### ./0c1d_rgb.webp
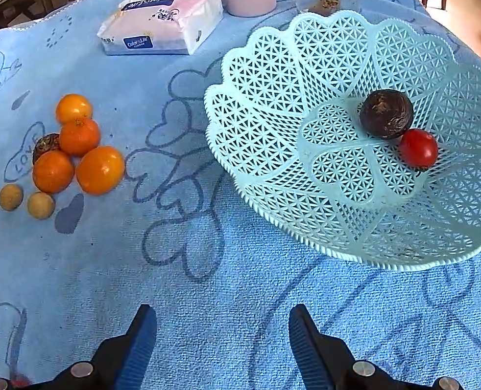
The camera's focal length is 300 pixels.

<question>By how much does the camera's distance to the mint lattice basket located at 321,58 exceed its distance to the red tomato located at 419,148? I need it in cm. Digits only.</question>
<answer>5.5</answer>
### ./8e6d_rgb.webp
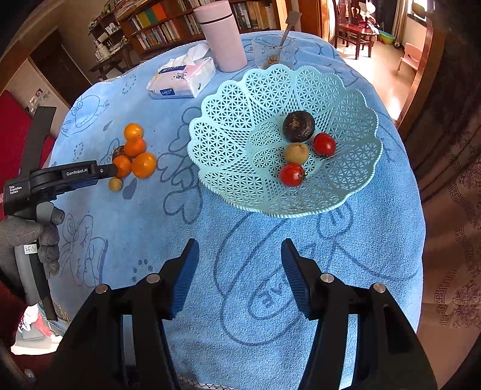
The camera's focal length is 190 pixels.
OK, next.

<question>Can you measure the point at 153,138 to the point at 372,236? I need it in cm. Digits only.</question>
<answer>34.9</answer>
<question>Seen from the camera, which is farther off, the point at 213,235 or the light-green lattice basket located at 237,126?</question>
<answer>light-green lattice basket located at 237,126</answer>
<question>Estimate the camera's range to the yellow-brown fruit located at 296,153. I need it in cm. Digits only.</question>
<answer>18.8</answer>
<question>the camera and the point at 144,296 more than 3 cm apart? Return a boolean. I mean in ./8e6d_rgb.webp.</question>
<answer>true</answer>
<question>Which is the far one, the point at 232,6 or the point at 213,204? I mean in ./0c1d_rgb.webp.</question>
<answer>point at 232,6</answer>
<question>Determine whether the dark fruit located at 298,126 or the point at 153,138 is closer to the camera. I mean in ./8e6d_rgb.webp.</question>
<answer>dark fruit located at 298,126</answer>
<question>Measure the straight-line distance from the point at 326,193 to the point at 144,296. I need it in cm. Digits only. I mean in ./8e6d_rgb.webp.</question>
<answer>16.8</answer>
